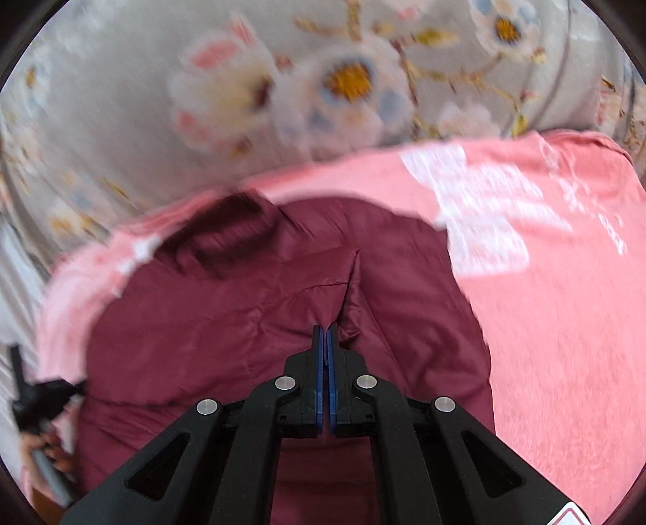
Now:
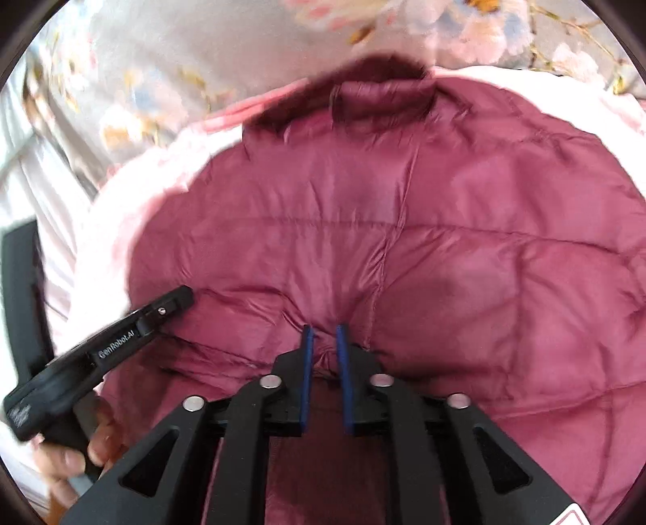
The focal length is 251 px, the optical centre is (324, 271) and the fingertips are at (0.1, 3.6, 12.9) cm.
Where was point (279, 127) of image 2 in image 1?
[174, 252]
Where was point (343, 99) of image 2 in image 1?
[200, 247]
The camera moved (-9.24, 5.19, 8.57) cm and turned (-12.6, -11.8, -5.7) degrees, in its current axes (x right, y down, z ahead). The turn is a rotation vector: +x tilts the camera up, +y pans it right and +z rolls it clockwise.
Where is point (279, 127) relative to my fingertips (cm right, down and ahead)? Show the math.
In image 1: (174, 252)
Lens distortion: too large to triangulate
Depth by eye ≈ 25.6 cm
Right of the camera ≈ -5.3 cm
Down from the camera ≈ -16.9 cm
From the fingertips = (right, down, depth) − fingertips = (-5.3, -16.9, 25.6) − (0.1, 3.6, 12.9) = (-5.4, -20.5, 12.7) cm
Between the fingers? no
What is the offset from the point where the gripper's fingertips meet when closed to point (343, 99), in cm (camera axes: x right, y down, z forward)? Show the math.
In image 1: (200, 247)
Lens distortion: too large to triangulate
Depth by eye ≈ 17.2 cm
Right of the camera ≈ 1.6 cm
Down from the camera ≈ -14.3 cm
From the fingertips = (right, down, depth) − fingertips = (1.6, -14.3, 17.2) − (0.1, 3.6, 12.9) = (1.5, -17.9, 4.3) cm
Between the fingers? no
